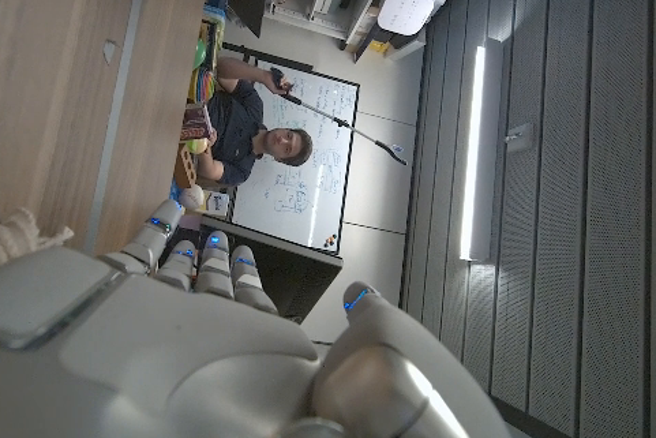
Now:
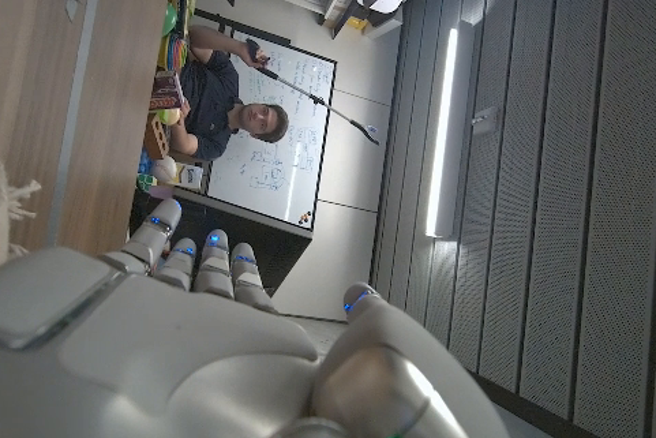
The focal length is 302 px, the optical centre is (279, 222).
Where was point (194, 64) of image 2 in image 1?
[220, 94]
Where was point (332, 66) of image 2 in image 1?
[354, 89]
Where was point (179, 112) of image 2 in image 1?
[206, 141]
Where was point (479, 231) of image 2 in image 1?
[520, 249]
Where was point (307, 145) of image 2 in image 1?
[331, 167]
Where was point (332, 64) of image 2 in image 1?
[354, 87]
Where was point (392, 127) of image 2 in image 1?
[418, 147]
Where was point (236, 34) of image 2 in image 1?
[260, 64]
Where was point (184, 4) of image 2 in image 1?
[213, 39]
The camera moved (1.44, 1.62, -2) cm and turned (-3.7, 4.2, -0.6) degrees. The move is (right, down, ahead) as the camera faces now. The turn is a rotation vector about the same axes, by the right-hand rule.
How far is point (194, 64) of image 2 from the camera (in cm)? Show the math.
In image 1: (220, 94)
Lens distortion: small, but non-square pixels can throw off triangulation
Estimated depth ≈ 144.6 cm
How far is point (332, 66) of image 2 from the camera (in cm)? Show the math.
In image 1: (354, 89)
Lens distortion: small, but non-square pixels can throw off triangulation
Estimated depth ≈ 222.5 cm
